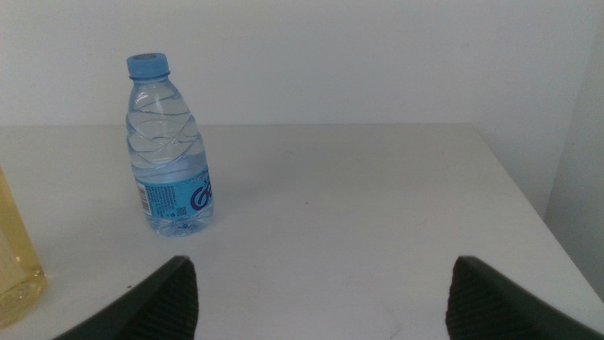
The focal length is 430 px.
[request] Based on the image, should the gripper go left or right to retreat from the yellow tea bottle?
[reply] Right.
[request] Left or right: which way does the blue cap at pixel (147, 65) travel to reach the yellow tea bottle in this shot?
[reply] Left.
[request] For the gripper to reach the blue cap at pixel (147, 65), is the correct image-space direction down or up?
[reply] Up.
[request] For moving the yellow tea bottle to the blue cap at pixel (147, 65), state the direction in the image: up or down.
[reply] Up.
